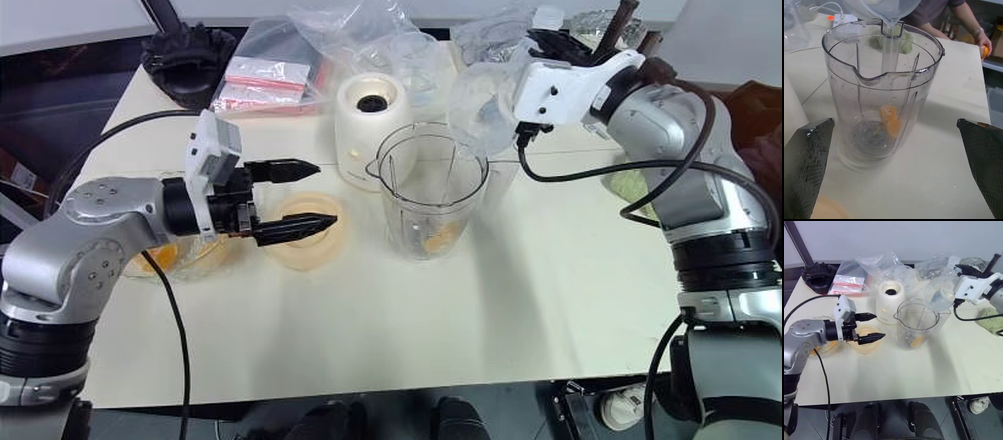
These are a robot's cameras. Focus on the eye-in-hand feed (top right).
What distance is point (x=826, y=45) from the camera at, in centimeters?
17.9 centimeters
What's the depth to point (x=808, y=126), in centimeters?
7.5 centimeters
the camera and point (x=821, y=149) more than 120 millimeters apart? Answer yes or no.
No
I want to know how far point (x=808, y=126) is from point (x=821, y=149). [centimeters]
1.2 centimeters
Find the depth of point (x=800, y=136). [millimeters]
66 millimeters
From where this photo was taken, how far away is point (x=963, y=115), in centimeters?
38.5 centimeters
